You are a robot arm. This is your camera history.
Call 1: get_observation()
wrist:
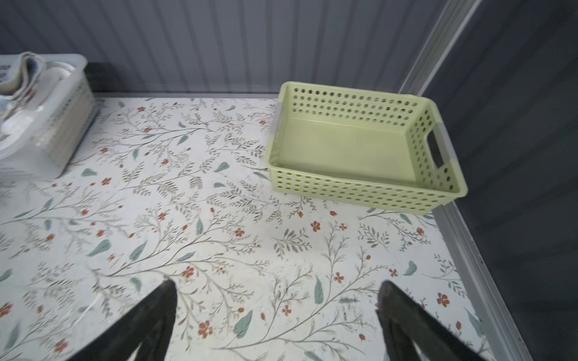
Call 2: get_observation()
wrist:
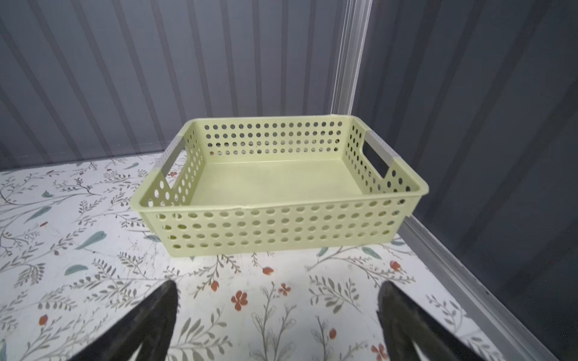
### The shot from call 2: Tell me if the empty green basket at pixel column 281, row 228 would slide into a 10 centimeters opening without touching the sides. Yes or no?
no

